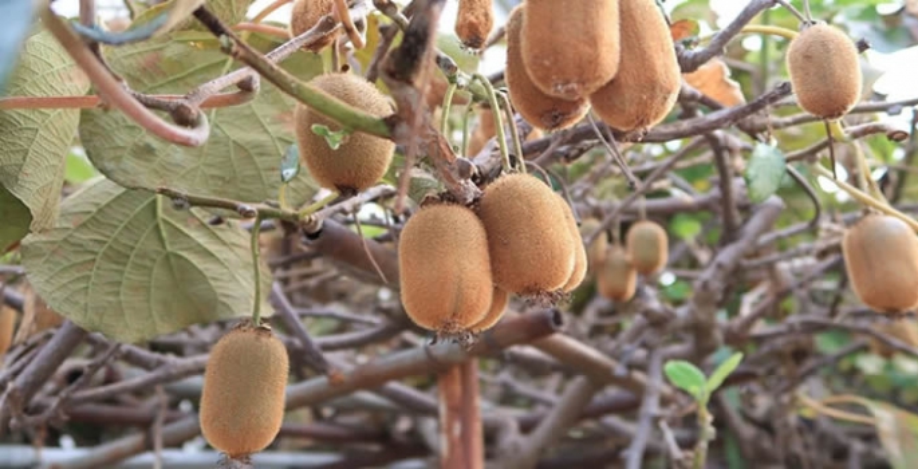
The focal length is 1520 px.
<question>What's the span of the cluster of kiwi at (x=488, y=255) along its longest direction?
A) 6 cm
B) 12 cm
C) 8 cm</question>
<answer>C) 8 cm</answer>
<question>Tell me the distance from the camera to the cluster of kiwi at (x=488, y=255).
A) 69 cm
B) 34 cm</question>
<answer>A) 69 cm</answer>
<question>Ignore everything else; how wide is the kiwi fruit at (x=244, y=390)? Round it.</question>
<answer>4 cm</answer>
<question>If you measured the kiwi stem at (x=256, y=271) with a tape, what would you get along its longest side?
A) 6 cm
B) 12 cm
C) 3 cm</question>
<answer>A) 6 cm</answer>
